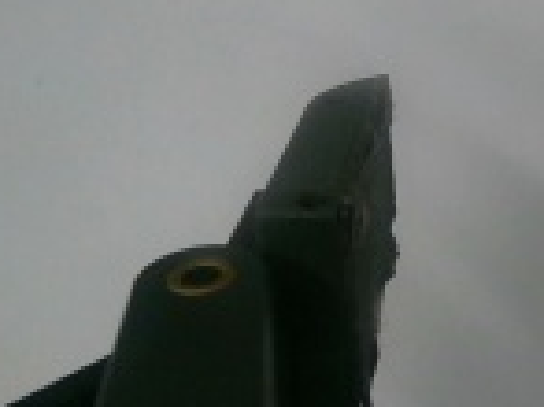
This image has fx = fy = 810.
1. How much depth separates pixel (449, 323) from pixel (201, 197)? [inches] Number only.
1.3
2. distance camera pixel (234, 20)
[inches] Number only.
8.6
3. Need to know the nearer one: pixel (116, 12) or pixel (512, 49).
pixel (512, 49)
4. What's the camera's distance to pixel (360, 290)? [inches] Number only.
3.2
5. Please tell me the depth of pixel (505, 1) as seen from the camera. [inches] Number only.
7.5
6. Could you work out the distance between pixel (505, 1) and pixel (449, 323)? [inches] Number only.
3.2
